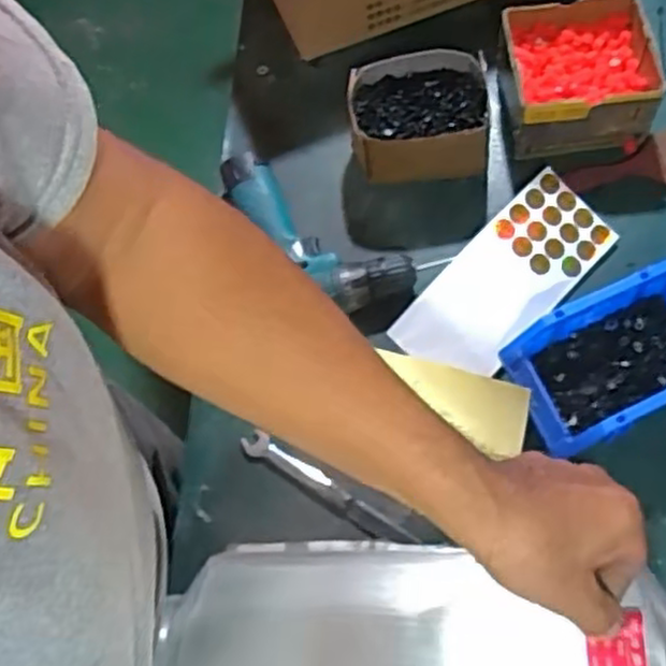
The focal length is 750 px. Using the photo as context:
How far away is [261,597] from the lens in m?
0.505

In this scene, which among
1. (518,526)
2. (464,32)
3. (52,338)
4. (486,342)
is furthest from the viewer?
(464,32)

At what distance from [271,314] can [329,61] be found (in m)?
0.617

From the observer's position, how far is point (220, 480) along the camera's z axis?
73.6cm

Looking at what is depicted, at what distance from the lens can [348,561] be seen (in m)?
0.512

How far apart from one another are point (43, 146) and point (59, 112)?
17 millimetres

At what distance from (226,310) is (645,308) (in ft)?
1.594

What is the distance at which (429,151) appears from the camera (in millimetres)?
749

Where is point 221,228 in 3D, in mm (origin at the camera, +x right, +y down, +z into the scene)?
(-53, -52, 369)

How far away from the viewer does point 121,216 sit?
347 mm

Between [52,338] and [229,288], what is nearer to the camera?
[52,338]

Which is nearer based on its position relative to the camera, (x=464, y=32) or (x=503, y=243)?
(x=503, y=243)

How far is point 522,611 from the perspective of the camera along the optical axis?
1.579 ft

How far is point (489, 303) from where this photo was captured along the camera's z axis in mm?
738

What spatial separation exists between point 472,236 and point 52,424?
556 millimetres

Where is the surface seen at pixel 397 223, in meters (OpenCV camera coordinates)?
(0.071, -0.119, 0.798)

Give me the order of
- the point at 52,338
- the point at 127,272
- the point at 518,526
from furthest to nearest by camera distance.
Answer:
the point at 518,526
the point at 127,272
the point at 52,338

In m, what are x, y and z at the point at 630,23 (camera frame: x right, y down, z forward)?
(0.322, -0.335, 0.749)

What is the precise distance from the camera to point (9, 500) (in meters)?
0.252

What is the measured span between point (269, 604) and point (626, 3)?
2.193 ft

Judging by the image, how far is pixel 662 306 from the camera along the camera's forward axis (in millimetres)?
699

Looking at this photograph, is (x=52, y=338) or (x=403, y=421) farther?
(x=403, y=421)

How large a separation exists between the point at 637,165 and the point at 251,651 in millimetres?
603
